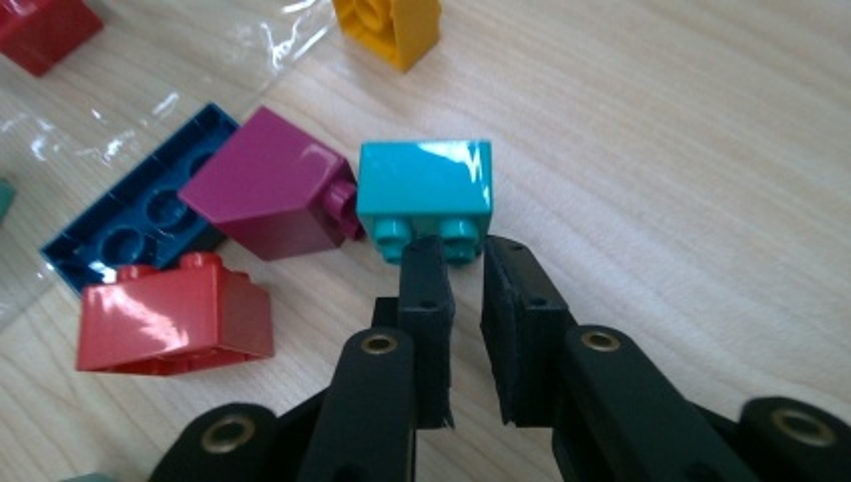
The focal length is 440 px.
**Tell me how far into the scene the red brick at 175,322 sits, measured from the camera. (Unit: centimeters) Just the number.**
9.4

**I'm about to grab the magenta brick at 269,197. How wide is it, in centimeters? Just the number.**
4.1

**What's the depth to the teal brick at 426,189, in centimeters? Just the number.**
10.4

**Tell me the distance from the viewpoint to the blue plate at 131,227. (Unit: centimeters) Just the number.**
12.3

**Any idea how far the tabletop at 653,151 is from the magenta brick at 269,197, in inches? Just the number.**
4.5

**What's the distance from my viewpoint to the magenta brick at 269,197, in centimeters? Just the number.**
10.3

